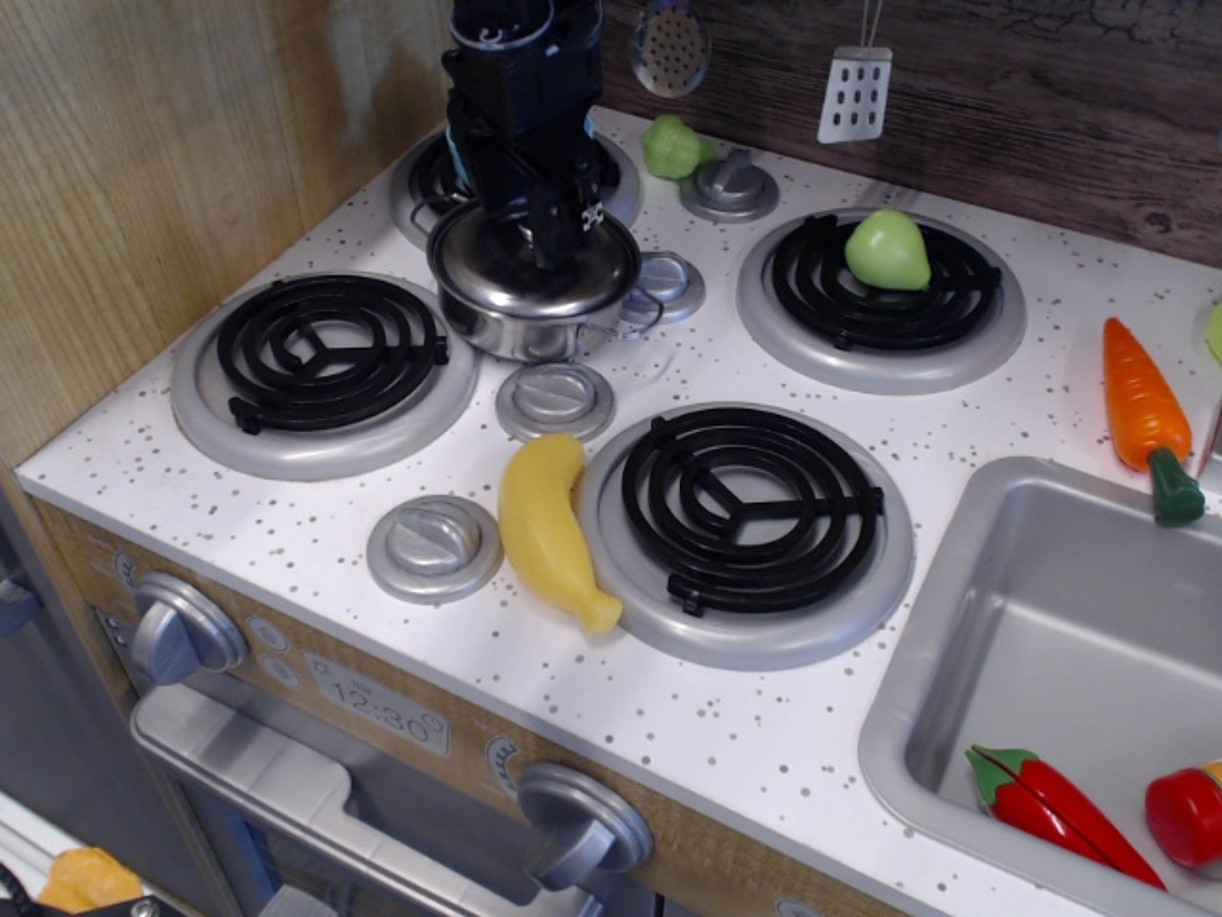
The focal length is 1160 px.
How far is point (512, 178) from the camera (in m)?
0.538
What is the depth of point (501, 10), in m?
0.424
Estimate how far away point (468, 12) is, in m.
0.428
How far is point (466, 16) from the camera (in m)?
0.430
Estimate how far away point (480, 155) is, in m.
0.515
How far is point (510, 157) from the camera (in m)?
0.496
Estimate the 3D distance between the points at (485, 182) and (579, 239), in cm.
5.5
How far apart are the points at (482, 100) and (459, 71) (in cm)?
3.0
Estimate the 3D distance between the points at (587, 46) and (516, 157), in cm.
5.7
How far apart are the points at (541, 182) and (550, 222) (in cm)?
1.7
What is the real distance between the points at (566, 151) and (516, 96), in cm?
2.8
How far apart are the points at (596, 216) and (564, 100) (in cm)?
4.8
